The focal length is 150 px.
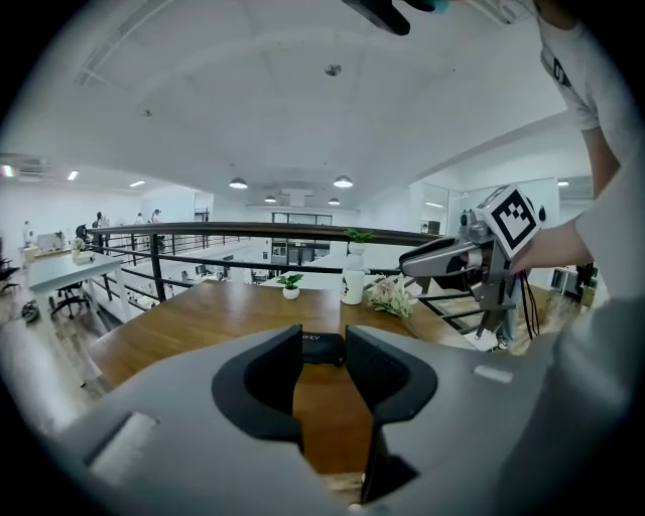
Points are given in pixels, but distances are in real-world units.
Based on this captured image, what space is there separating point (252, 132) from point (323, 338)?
4.357m

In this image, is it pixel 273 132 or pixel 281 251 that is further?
pixel 281 251

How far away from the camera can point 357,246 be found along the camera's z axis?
498 mm

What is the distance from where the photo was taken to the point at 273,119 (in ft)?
8.137

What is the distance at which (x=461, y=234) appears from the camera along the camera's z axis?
0.624 feet

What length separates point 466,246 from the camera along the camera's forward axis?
15.2 cm

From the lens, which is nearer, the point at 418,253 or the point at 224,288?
the point at 418,253

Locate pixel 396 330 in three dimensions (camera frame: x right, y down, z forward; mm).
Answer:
(202, 209, 385)

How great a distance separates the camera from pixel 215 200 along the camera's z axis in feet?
14.203

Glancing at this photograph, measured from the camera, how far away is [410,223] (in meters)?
3.219

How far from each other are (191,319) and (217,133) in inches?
177.34

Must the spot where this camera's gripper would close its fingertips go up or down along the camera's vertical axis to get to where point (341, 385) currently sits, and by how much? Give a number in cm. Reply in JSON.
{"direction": "down", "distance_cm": 17.3}

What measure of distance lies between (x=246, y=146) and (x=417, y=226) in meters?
4.809

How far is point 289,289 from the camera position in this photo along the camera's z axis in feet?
1.750

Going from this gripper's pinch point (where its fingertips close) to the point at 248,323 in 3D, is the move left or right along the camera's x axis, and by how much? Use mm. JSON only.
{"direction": "left", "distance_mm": 220}

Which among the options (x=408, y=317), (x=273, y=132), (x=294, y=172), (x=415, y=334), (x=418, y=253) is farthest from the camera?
(x=294, y=172)

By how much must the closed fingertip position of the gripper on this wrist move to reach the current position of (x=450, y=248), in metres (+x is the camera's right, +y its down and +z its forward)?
(0.157, -0.064, 0.057)

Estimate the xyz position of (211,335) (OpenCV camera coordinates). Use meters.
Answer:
(-0.280, 0.193, 0.299)

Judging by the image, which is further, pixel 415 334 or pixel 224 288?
pixel 224 288

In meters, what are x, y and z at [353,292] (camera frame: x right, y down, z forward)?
(0.098, 0.127, 0.522)

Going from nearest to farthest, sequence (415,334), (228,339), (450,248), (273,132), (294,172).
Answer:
(450,248), (228,339), (415,334), (273,132), (294,172)

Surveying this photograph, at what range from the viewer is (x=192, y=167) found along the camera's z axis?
286.0 centimetres

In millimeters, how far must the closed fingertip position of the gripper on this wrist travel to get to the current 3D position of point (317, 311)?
386

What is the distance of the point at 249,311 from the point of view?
0.431 meters

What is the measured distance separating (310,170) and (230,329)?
5152 millimetres

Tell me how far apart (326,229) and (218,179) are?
5246 mm

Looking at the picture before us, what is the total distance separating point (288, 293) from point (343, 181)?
154.20 inches
